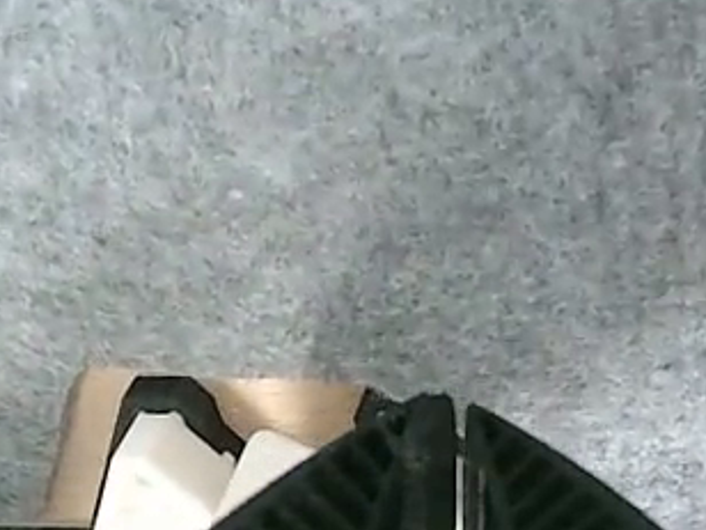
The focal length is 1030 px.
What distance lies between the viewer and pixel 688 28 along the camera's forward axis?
15.8cm

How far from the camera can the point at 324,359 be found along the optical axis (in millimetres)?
213

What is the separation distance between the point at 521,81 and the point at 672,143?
0.028 metres

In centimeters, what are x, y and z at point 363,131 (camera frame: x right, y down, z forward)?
(0.2, -2.3, 18.4)

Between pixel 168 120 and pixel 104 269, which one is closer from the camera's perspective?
pixel 168 120

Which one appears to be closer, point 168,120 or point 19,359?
point 168,120

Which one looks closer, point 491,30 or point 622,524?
point 622,524

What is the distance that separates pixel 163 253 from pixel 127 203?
0.47 inches

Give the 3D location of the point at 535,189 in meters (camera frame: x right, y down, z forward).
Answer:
(0.032, -0.014, 0.182)

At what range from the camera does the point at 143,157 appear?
7.89 inches

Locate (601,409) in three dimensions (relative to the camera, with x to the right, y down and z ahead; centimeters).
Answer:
(5.1, 3.0, 20.7)

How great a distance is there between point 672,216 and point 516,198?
0.028m

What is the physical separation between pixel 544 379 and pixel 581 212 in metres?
0.040

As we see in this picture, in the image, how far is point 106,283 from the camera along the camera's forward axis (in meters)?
0.221

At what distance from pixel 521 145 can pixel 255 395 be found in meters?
0.093

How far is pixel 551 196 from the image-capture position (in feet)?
0.597

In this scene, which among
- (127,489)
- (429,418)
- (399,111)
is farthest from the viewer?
(127,489)

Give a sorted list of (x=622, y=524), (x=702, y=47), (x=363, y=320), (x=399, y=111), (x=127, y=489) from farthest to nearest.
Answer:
(x=127, y=489) → (x=363, y=320) → (x=399, y=111) → (x=702, y=47) → (x=622, y=524)

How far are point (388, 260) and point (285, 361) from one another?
0.113 feet

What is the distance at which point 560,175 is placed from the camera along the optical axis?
0.179 metres

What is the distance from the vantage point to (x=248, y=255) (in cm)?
20.5

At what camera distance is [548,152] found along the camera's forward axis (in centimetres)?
17.7

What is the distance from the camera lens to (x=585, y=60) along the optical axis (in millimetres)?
166
